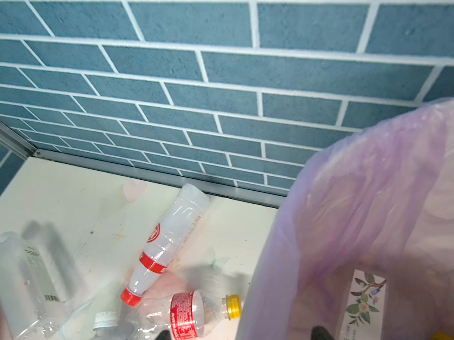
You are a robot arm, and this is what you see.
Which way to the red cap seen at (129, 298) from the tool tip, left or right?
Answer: left
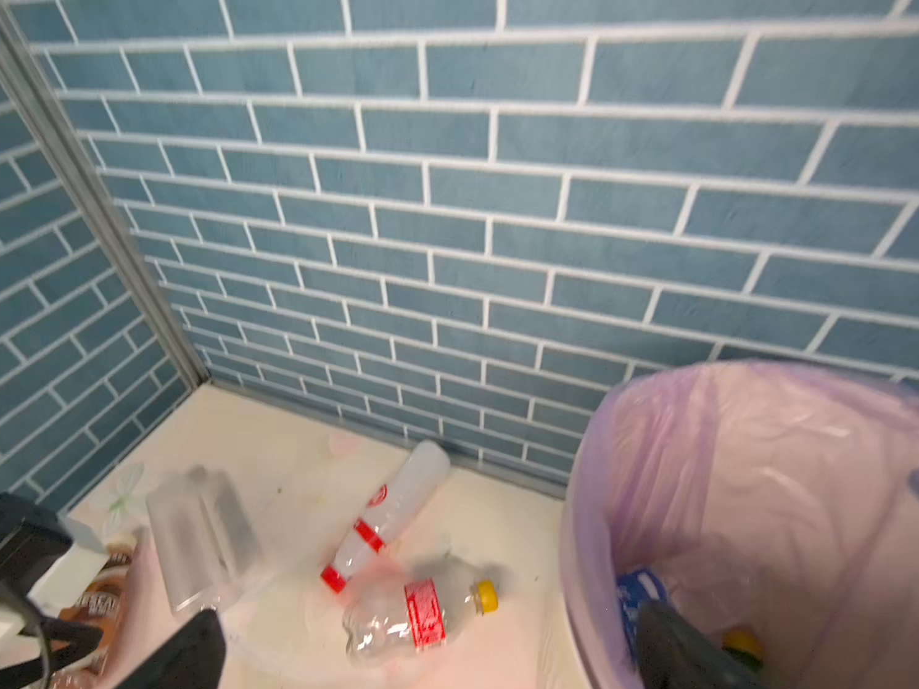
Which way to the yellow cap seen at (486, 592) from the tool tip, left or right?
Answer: right
